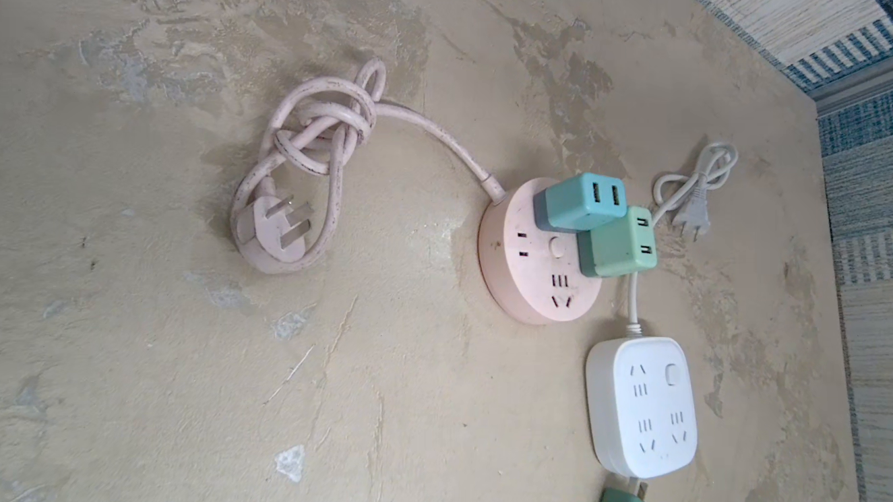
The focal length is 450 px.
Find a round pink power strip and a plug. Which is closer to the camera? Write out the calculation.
Round pink power strip: at (538, 286), depth ≈ 31.6 cm
Plug: at (273, 227), depth ≈ 23.1 cm
Comparison: 23.1 < 31.6
Closer to the camera: plug
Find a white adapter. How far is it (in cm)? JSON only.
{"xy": [637, 370], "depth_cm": 35.2}
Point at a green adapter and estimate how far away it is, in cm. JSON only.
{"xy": [619, 246], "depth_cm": 31.0}
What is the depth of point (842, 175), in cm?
69.0
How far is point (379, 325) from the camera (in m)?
0.285
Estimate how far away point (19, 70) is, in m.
0.216
